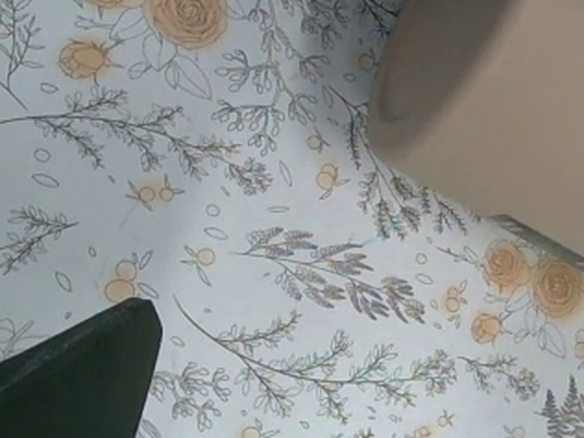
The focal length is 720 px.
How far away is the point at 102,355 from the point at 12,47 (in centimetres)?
24.7

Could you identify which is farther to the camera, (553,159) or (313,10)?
(313,10)

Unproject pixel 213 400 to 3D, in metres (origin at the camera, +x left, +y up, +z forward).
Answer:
(0.037, -0.087, 0.350)

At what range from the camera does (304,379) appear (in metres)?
0.365

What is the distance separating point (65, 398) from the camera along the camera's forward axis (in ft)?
0.369

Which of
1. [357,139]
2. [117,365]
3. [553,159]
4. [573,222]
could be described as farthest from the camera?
[357,139]

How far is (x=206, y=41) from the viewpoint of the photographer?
14.24 inches

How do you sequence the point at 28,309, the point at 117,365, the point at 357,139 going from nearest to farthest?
the point at 117,365 < the point at 28,309 < the point at 357,139

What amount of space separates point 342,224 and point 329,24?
0.349 feet

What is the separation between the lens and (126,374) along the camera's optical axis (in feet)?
0.452

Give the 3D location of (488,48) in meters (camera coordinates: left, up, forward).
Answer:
(-0.065, 0.056, 0.231)

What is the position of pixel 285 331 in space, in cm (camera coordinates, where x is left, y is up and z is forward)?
(0.2, -5.7, 36.4)

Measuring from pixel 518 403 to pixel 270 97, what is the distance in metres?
0.224

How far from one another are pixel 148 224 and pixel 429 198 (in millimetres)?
151

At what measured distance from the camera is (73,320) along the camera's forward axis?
13.14 inches

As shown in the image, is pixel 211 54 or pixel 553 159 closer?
pixel 553 159

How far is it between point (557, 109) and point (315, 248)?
166 millimetres

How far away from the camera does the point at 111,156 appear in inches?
13.53

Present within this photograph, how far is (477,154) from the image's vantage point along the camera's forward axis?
0.257 meters

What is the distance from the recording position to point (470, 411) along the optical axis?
1.292 ft

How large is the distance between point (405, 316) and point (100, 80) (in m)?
0.193

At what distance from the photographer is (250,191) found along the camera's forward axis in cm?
36.3

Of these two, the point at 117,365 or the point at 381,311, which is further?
the point at 381,311
